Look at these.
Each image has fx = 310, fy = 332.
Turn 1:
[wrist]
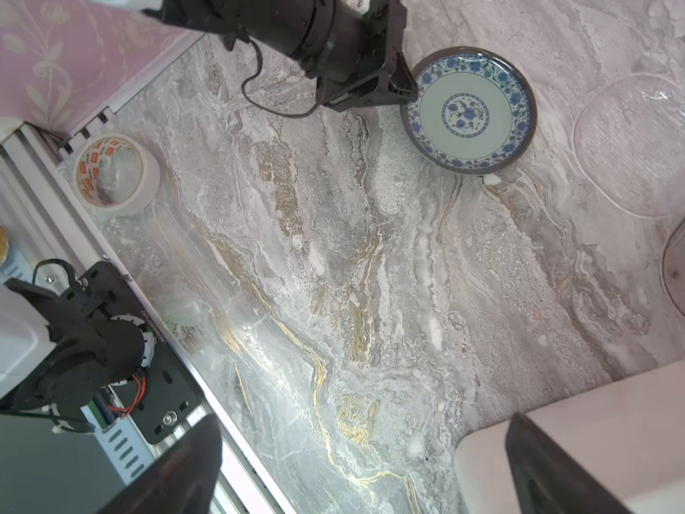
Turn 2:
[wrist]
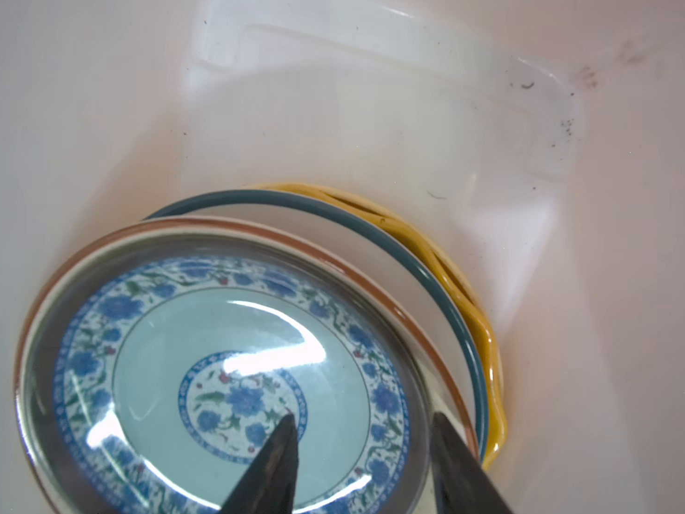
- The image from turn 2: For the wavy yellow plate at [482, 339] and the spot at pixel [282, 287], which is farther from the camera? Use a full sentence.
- For the wavy yellow plate at [482, 339] versus the spot at pixel [282, 287], the deeper object is the wavy yellow plate at [482, 339].
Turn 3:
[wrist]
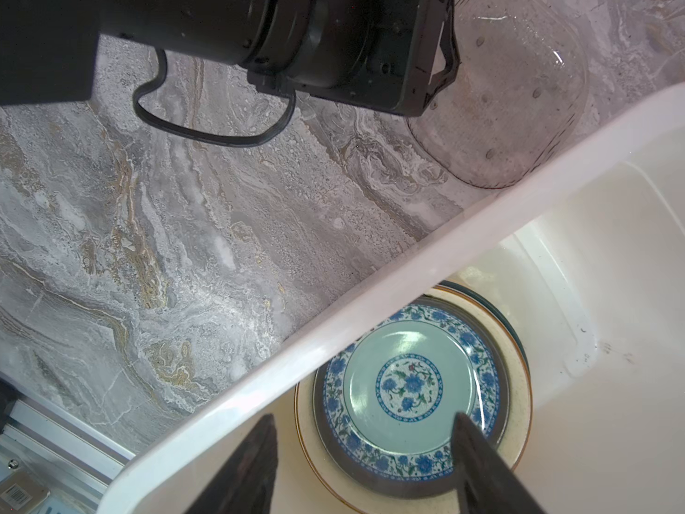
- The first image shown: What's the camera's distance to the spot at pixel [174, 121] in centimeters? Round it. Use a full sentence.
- The spot at pixel [174, 121] lies at roughly 41 centimeters from the camera.
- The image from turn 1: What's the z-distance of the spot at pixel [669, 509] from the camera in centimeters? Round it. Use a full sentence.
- The depth at the spot at pixel [669, 509] is 15 centimeters.
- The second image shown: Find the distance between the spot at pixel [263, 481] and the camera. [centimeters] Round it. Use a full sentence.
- Seen from the camera, the spot at pixel [263, 481] lies at a depth of 7 centimeters.
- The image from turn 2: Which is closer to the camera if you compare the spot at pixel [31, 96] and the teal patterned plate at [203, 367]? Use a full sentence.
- Checking the spot at pixel [31, 96] against the teal patterned plate at [203, 367], the one with less depth is the teal patterned plate at [203, 367].
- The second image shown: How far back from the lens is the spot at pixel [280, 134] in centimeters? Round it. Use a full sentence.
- Along the camera's viewing axis, the spot at pixel [280, 134] is 16 centimeters out.
